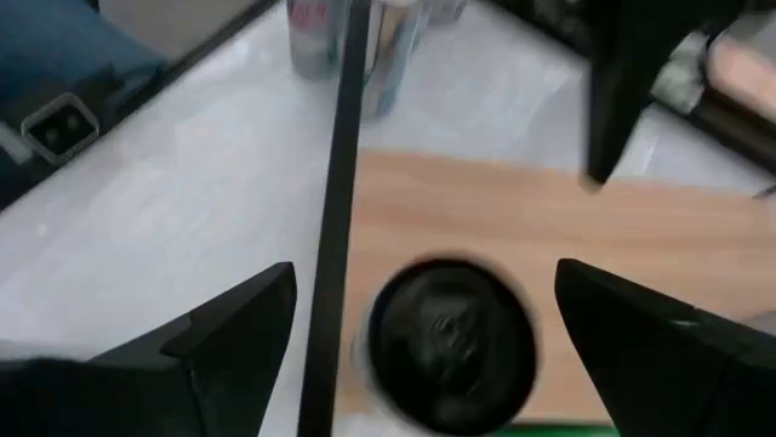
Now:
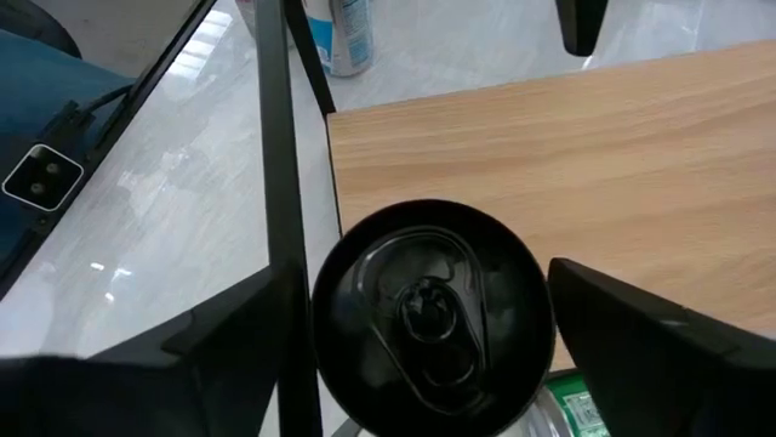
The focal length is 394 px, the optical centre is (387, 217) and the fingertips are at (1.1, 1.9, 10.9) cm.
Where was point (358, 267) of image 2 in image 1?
[409, 289]
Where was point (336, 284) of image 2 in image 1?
[391, 297]
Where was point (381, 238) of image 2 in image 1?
[427, 273]
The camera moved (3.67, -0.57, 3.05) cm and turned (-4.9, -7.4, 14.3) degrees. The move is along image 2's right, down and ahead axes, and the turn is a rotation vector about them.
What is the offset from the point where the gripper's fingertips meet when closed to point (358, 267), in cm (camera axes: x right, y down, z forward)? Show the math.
In image 1: (409, 289)
Lens distortion: small
With the camera's turn undone = (409, 289) rotated by (4.9, 7.4, -14.3) degrees = (473, 242)
Disparity in x = 473 - 358 = 115 px
Pixels from centre = 473 - 387 = 86 px
Depth = (focal length × move right - pixels from centre × move ahead) / disparity = (394 × 3.67 - 86 × 3.05) / 115 = (1445.98 - 262.3) / 115 = 1183.68 / 115 = 10.3 cm
Right of the camera = (x - centre x) × depth / focal length = (358 - 387) × 10.3 / 394 = -0.8 cm
Down from the camera = (y - centre y) × depth / focal length = (267 - 217) × 10.3 / 394 = 1.3 cm
From the fingertips = (right, down, depth) - fingertips = (-0.8, 1.3, 10.3) - (1.1, 1.9, 10.9) = (-1.9, -0.6, -0.6) cm
Between the fingers? yes
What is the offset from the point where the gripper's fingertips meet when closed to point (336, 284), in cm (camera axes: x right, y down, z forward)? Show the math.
In image 1: (391, 297)
Lens distortion: small
With the camera's turn undone = (391, 297) rotated by (4.9, 7.4, -14.3) degrees = (457, 254)
Disparity in x = 457 - 336 = 121 px
Pixels from centre = 457 - 387 = 70 px
Depth = (focal length × move right - pixels from centre × move ahead) / disparity = (394 × 3.67 - 70 × 3.05) / 121 = (1445.98 - 213.5) / 121 = 1232.48 / 121 = 10.2 cm
Right of the camera = (x - centre x) × depth / focal length = (336 - 387) × 10.2 / 394 = -1.3 cm
Down from the camera = (y - centre y) × depth / focal length = (284 - 217) × 10.2 / 394 = 1.7 cm
From the fingertips = (right, down, depth) - fingertips = (-1.3, 1.7, 10.2) - (1.1, 1.9, 10.9) = (-2.4, -0.2, -0.7) cm
Between the fingers? maybe
